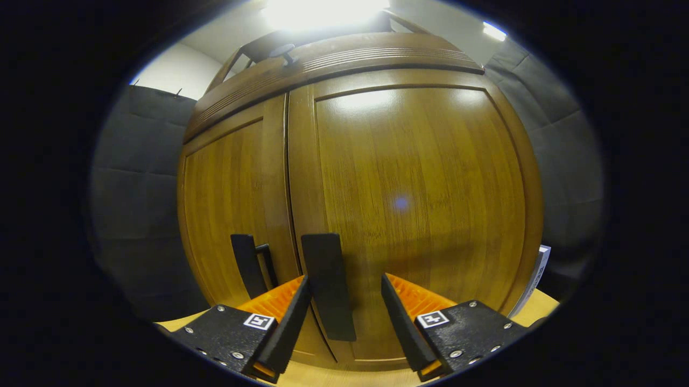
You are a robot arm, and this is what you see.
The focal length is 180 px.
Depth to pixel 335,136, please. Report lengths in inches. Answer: 6.8
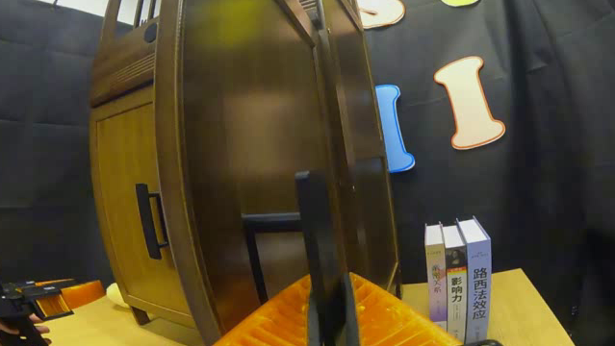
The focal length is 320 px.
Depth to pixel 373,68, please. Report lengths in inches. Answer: 39.2
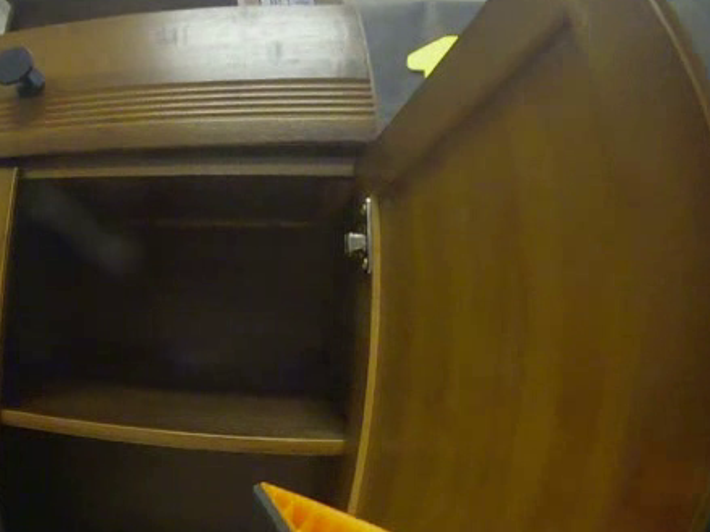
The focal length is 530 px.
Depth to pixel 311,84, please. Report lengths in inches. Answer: 15.2
